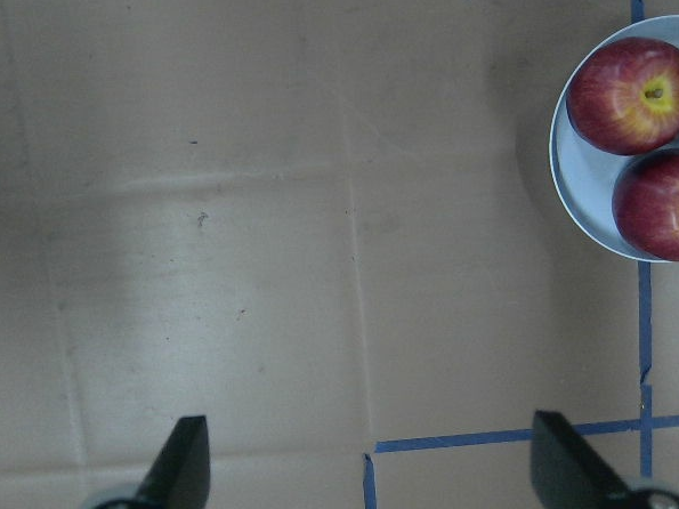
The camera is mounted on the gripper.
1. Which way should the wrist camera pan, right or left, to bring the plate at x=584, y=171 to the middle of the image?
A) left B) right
B)
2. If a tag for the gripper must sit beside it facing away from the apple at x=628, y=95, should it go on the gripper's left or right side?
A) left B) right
A)
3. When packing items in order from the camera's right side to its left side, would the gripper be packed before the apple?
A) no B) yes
A)
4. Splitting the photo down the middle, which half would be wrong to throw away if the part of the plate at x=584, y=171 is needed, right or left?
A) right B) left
A)
